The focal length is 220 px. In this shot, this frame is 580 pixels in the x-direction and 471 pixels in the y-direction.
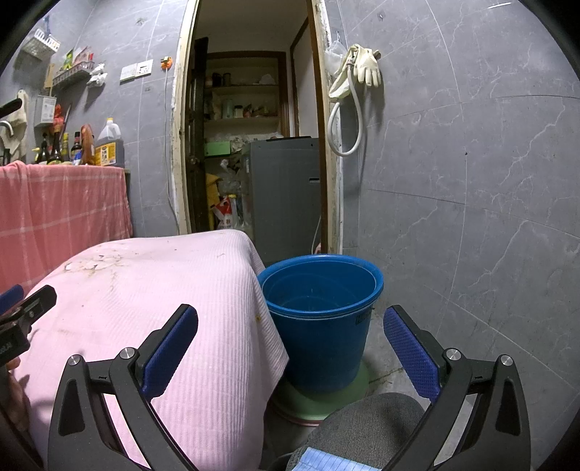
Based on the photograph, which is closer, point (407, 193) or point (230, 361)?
point (230, 361)

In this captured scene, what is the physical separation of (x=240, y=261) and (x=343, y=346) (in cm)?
25.3

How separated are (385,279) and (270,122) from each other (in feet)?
6.249

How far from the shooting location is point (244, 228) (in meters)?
1.853

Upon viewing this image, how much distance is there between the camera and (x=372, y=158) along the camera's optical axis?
0.890m

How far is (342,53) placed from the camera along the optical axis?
772mm

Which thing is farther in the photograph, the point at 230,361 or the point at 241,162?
the point at 241,162

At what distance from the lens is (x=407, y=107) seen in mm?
602

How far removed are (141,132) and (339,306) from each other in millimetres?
1033

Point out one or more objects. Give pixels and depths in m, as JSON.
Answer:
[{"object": "blue bucket", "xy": [323, 326], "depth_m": 0.345}]

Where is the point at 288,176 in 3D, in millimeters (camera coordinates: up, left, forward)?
(400, -7, 1333)

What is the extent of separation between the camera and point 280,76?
6.115ft

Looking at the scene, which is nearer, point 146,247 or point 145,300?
point 145,300

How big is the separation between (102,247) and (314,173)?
124.1cm

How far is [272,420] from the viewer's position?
49.7cm

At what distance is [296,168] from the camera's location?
4.378 feet

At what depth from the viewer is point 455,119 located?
1.408 ft

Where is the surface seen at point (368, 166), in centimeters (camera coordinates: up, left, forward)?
(34.1, -36.8, 93.1)
